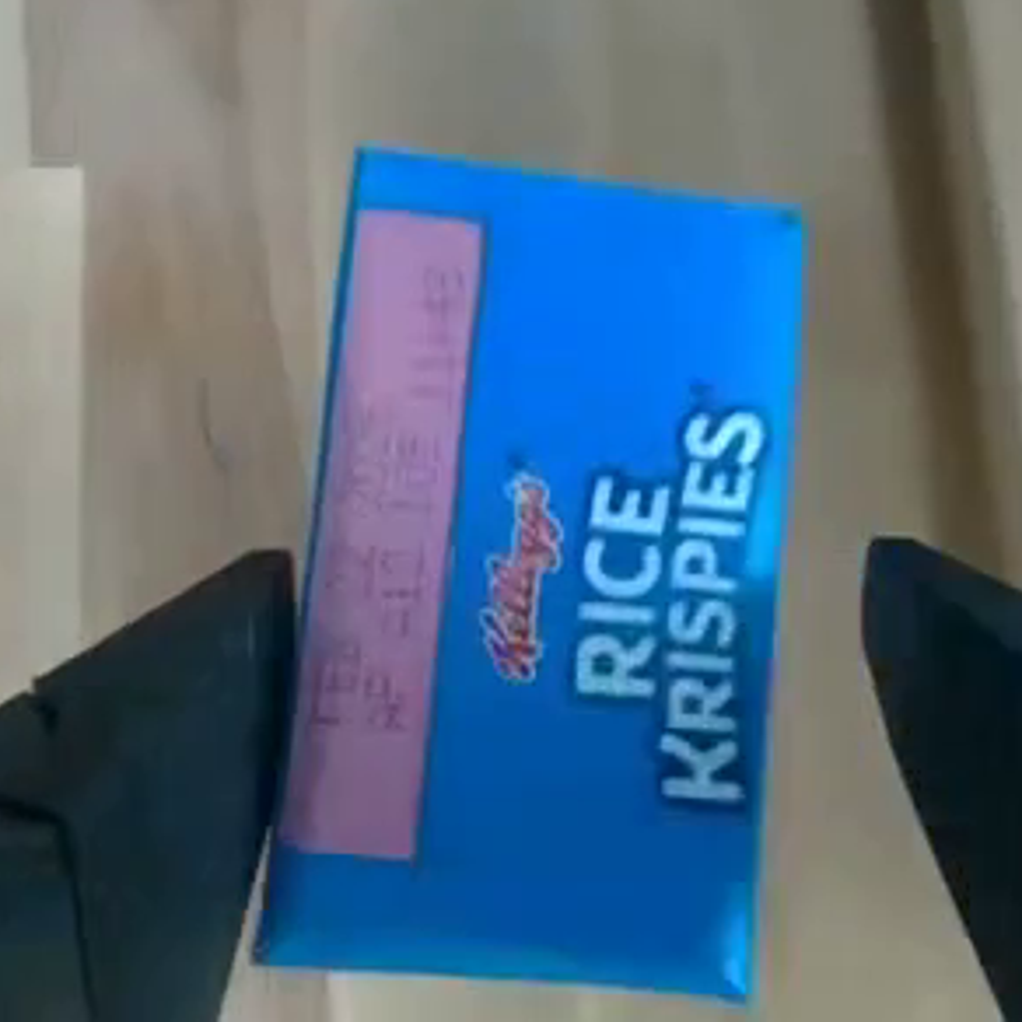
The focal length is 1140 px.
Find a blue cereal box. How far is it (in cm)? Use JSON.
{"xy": [554, 463], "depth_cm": 10.0}
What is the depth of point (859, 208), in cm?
24.3
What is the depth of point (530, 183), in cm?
10.5
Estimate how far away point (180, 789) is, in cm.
7.3
